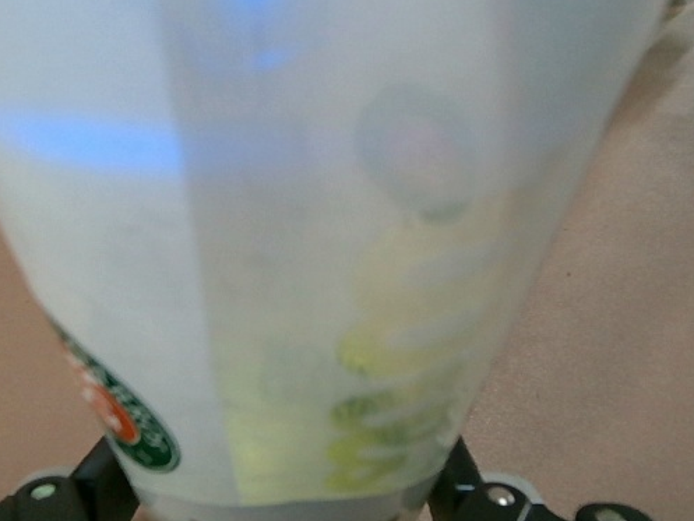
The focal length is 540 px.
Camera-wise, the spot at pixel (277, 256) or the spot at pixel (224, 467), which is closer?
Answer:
the spot at pixel (277, 256)
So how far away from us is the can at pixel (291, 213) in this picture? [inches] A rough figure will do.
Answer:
about 2 in
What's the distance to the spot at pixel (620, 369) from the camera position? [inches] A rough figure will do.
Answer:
about 9 in
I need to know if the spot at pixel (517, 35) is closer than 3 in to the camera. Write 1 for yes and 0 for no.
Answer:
1
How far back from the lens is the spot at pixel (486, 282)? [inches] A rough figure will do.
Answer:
about 3 in
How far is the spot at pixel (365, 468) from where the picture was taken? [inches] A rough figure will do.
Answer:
about 3 in
